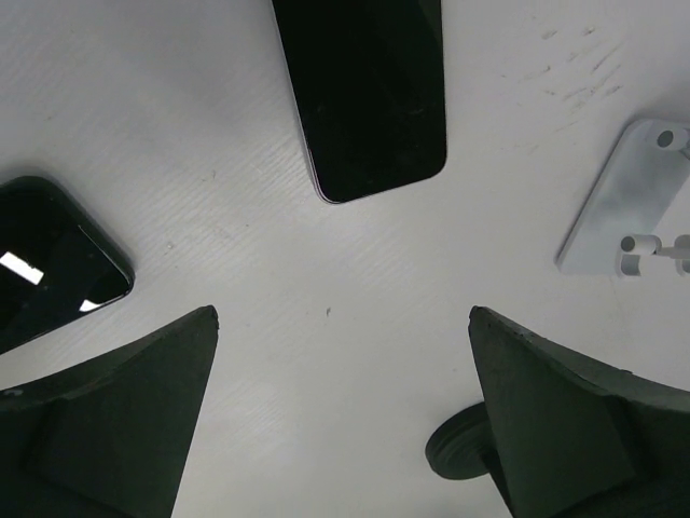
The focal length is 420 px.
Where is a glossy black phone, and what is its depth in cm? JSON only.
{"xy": [364, 58], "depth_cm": 18.0}
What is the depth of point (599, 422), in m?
0.072
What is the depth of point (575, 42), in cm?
20.6
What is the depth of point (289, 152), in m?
0.204
